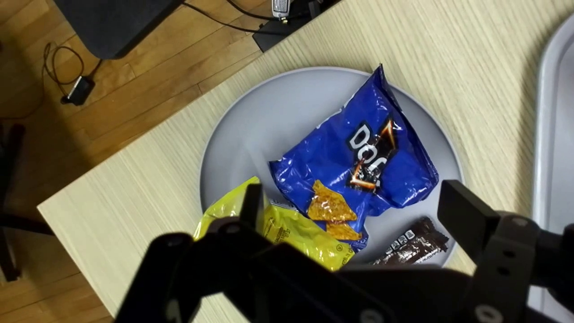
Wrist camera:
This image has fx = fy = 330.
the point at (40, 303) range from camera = 1.677 metres
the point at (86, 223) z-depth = 0.431 metres
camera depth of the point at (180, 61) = 1.163 metres
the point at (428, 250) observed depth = 0.326 metres
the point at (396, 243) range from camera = 0.334 metres
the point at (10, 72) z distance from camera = 1.346 metres
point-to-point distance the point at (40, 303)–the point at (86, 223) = 1.724 metres
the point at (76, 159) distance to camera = 1.374 metres
